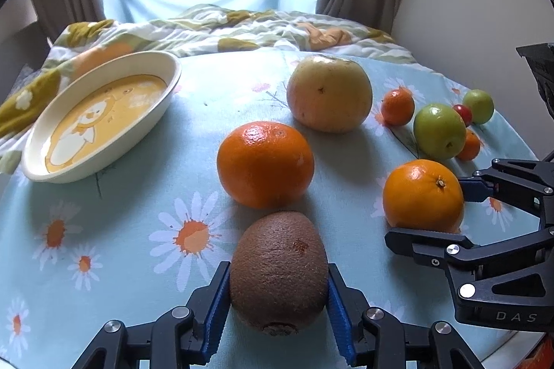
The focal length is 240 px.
Seen from the camera, does reaching the apple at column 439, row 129 from its left put the hand between the brown kiwi and the apple?
Yes.

For which would a laser rangefinder at the camera measure a longer light flight time: the brown kiwi or the apple?
The apple.

A tray lid slides in from the camera's right side. Which is hidden last: the brown kiwi or the apple?
The brown kiwi.

Is a leftward sweep from the image centre the one that risks meeting the cream bowl at column 157, row 63?
Yes.

To centre the light blue daisy cloth at column 123, row 242 in the photo, should the light blue daisy cloth at column 123, row 242 be slid right or left, as seen from the camera?
Right.

